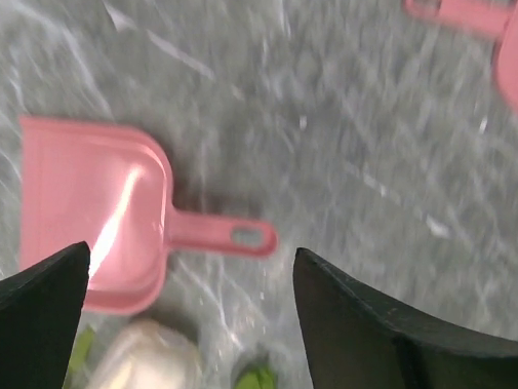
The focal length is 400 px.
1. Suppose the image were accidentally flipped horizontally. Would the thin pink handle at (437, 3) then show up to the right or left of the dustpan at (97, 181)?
Left
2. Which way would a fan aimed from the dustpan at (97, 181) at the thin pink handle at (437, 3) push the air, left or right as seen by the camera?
Right
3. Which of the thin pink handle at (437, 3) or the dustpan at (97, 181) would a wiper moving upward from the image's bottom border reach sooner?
The dustpan
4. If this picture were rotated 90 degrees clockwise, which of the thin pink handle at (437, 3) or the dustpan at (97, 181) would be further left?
The dustpan
